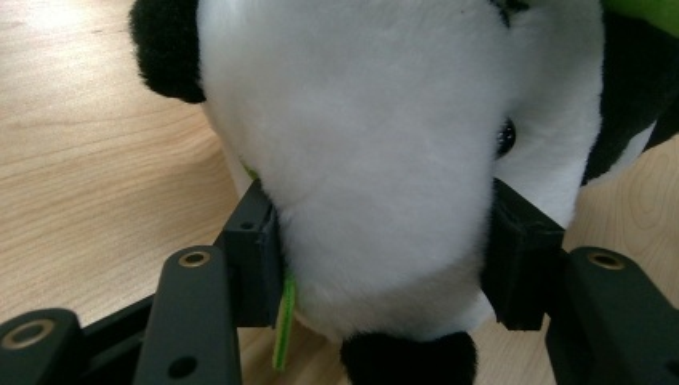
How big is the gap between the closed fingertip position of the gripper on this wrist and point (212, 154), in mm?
78

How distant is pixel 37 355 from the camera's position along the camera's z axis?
49mm

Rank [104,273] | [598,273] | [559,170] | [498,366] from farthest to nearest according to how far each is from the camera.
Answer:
[498,366] → [104,273] → [559,170] → [598,273]

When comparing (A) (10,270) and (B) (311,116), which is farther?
(A) (10,270)

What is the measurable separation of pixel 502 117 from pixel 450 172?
18 millimetres

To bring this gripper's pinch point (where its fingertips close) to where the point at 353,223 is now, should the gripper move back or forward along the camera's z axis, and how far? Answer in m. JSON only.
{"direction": "back", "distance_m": 0.034}

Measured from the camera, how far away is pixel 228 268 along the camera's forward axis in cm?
7.2

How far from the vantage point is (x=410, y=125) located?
7.2 centimetres

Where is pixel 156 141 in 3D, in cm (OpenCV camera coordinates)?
(-7.7, -2.1, 14.5)

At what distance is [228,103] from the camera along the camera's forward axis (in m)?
0.08

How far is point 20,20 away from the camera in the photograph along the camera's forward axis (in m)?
0.16

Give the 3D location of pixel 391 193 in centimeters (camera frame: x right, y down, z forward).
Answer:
(1.1, 0.0, 7.4)

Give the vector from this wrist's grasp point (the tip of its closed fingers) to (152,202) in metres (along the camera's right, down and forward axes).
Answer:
(-0.080, 0.002, 0.019)

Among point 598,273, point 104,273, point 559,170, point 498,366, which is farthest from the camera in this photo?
point 498,366

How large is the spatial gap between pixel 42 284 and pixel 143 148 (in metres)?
0.06

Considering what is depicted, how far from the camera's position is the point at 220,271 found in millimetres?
66

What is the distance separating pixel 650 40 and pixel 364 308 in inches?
3.78

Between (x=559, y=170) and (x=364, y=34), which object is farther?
(x=559, y=170)

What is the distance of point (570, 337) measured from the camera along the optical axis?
0.06 m

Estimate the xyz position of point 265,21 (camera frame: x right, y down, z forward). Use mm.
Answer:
(-16, -36, 72)

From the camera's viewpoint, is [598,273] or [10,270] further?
[10,270]

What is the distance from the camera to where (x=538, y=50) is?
0.08 m

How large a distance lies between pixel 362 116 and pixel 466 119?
22 mm

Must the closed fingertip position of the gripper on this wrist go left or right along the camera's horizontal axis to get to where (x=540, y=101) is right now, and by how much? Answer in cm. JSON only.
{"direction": "right", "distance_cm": 3.8}

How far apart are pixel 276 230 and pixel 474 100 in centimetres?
5.3

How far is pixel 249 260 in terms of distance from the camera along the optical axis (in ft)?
0.24

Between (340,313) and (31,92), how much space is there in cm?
15.3
